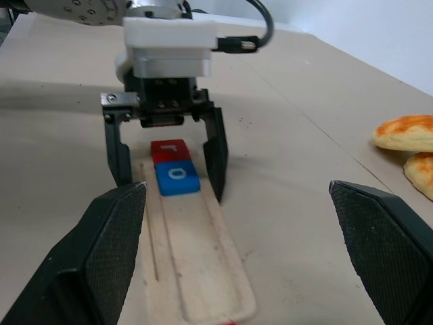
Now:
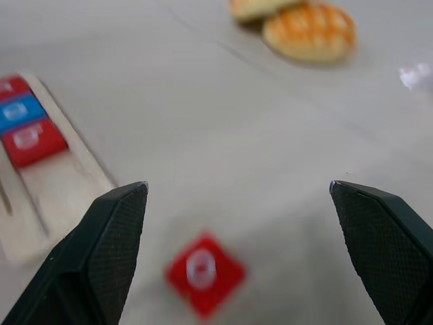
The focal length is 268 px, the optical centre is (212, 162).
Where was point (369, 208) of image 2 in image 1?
on the gripper
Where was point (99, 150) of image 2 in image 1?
[258, 238]
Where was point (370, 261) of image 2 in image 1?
on the gripper
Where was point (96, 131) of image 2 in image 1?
[254, 217]
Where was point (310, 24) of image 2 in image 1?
out of view
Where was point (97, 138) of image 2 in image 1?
[256, 224]
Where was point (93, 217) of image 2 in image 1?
on the gripper
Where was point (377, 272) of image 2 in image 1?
on the gripper
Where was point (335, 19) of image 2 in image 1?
out of view
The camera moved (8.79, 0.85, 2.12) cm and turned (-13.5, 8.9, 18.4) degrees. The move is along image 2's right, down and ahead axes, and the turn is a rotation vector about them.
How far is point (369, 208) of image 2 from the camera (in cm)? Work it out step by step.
Match in image 1: it moves with the camera, so can't triangulate
Depth ≈ 7.8 cm
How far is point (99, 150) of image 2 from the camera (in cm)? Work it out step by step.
Match in image 1: (258, 238)
Lens distortion: small
Corrected for the turn = (258, 238) rotated by (13.5, -8.9, -18.4) degrees = (226, 162)
Parallax in x = 226 − 99 = 127 px
Pixels from centre = 226 − 212 = 14 px
Depth = (focal length × move right − pixels from centre × move ahead) / parallax = (268 × 8.79 − 14 × 2.12) / 127 = (2355.72 − 29.68) / 127 = 2326.04 / 127 = 18.3 cm
